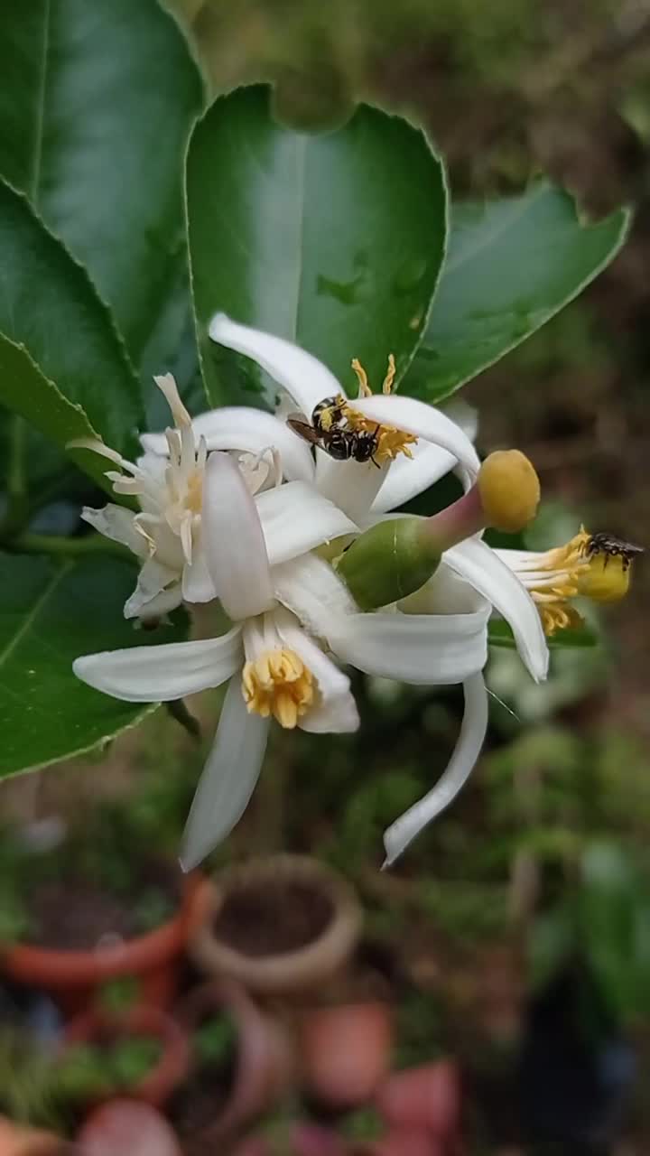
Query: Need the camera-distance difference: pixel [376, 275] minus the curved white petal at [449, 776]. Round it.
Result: 4 centimetres
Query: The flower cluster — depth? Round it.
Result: 21 centimetres
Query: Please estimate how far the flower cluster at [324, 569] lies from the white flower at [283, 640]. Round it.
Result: 1 centimetre
